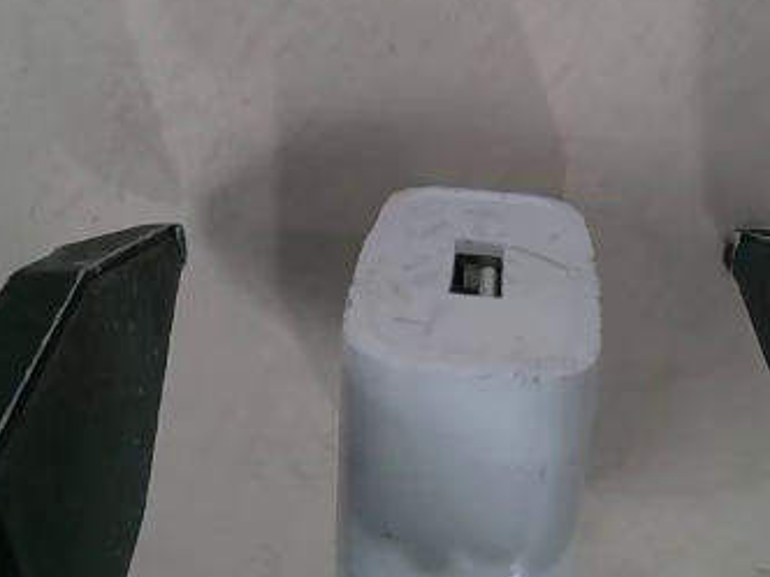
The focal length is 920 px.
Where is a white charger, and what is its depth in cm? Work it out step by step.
Location: (474, 369)
Opposite edges: (340, 436), (588, 448)
Size in pixels = √((588 − 340)² + (448 − 436)²) = 248 px
Actual size ≈ 2.2 cm
Distance = focal length × actual size ÷ size in pixels = 920 × 2.2 ÷ 248 = 8.2 cm
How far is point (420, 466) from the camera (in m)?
0.077
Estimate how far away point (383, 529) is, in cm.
7.9
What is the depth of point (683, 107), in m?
0.098
